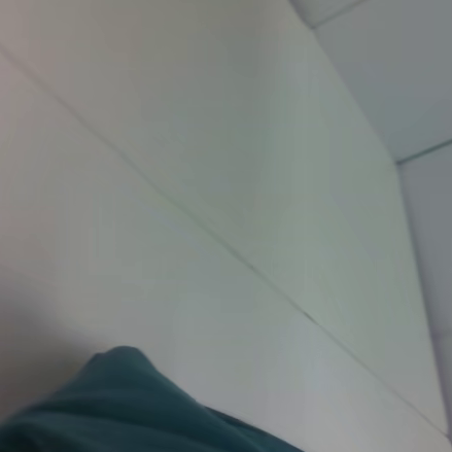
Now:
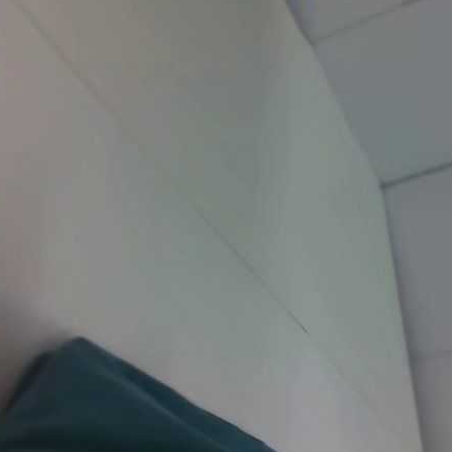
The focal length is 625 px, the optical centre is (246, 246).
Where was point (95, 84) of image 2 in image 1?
[81, 108]
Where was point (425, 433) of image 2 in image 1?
[450, 407]
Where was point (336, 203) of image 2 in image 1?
[344, 188]
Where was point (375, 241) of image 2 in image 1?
[390, 221]
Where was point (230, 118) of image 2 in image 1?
[224, 119]
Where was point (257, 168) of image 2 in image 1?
[256, 164]
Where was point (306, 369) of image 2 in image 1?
[314, 356]
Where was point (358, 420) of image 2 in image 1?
[373, 401]
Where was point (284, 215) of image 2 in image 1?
[287, 207]
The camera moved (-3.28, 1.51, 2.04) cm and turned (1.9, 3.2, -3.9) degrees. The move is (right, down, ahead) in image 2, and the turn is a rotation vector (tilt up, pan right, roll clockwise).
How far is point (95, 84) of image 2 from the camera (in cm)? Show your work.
Match in image 1: (81, 108)
Lens distortion: small
With the camera's turn undone = (81, 108) rotated by (-1.9, -3.2, 3.9) degrees = (54, 115)
Shift in x = 54 - 95 = -41 px
Pixels from centre = 54 - 246 = -192 px
Depth = (focal length × move right - pixels from centre × move ahead) / shift = (625 × (-3.28) - (-192) × 2.04) / (-41) = (-2050 - (-391.68)) / (-41) = -1658.32 / (-41) = 40.4 cm
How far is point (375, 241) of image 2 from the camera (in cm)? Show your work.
Match in image 1: (390, 221)
Lens distortion: small
With the camera's turn undone = (390, 221) rotated by (-1.9, -3.2, 3.9) degrees = (354, 250)
Shift in x = 354 - 375 = -21 px
Pixels from centre = 354 - 246 = 108 px
Depth = (focal length × move right - pixels from centre × move ahead) / shift = (625 × (-3.28) - 108 × 2.04) / (-21) = (-2050 - 220.32) / (-21) = -2270.32 / (-21) = 108.1 cm
